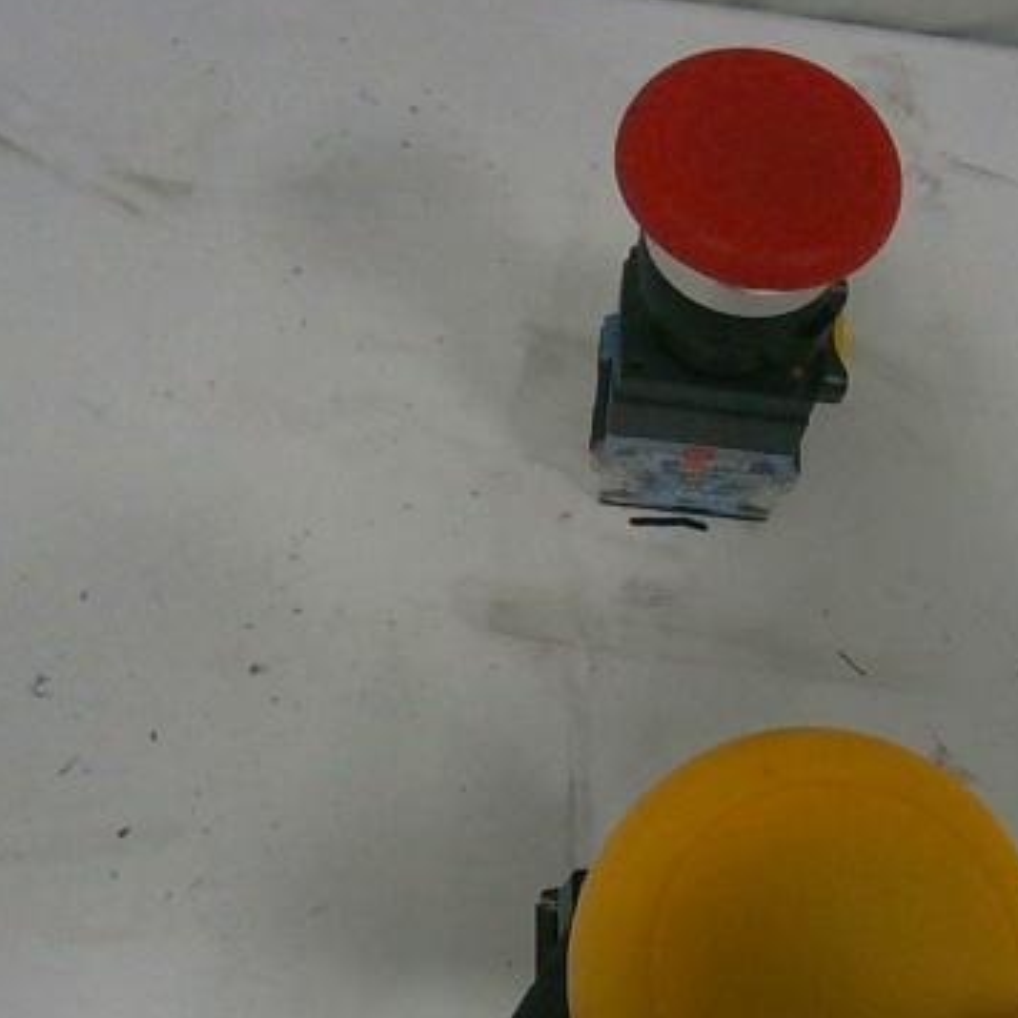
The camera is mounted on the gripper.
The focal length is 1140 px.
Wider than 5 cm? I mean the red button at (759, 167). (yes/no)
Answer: no
